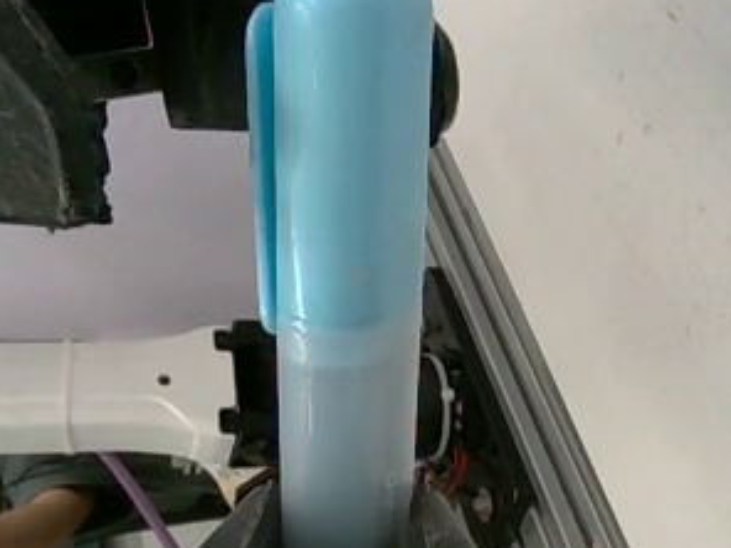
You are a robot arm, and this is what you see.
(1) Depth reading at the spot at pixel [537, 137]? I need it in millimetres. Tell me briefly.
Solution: The camera is 510 millimeters from the spot at pixel [537, 137].
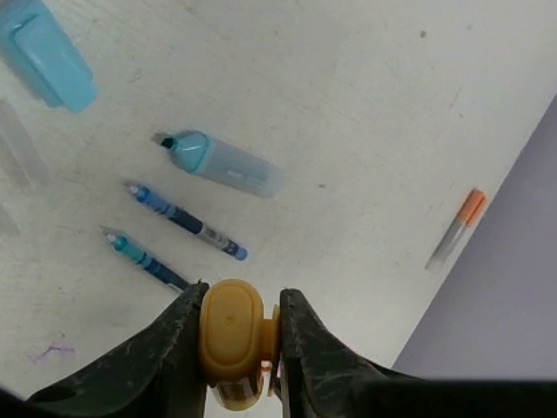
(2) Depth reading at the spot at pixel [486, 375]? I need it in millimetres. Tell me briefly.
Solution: The camera is 747 millimeters from the spot at pixel [486, 375].
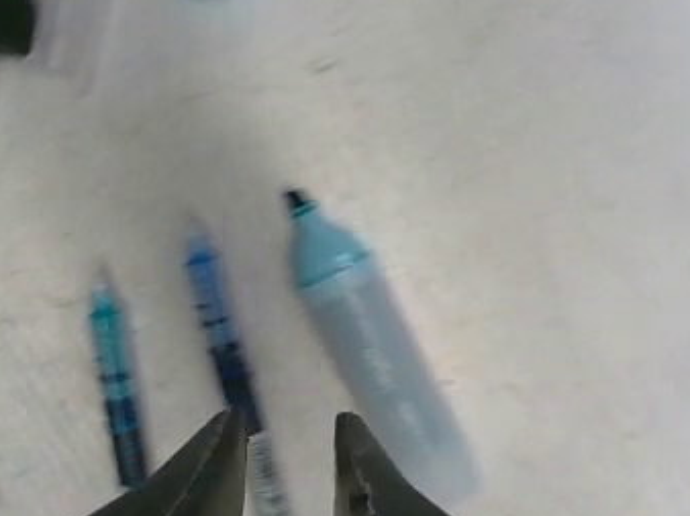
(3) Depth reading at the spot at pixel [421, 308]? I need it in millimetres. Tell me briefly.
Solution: The camera is 236 millimeters from the spot at pixel [421, 308].
